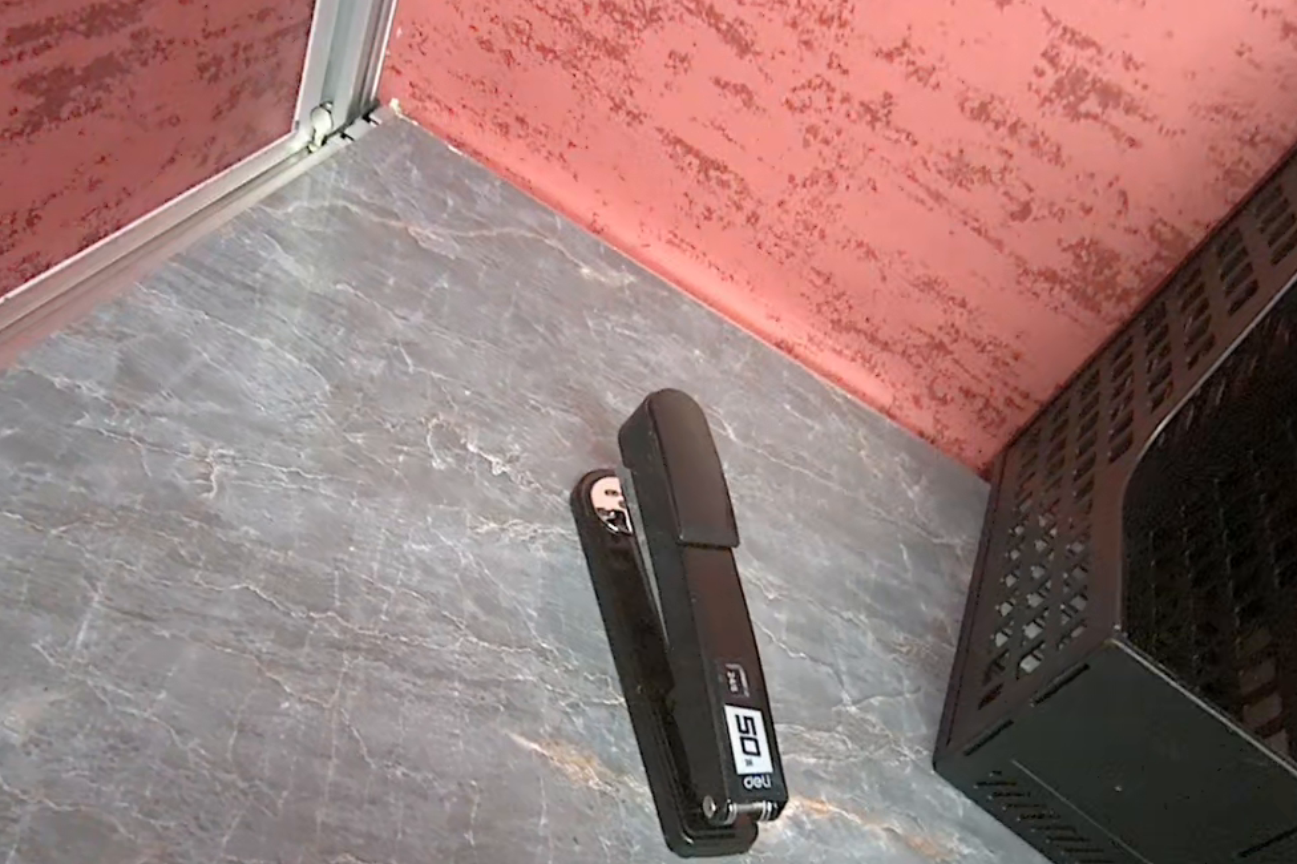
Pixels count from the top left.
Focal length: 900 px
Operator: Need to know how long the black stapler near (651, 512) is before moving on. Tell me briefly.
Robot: Probably 145 mm.
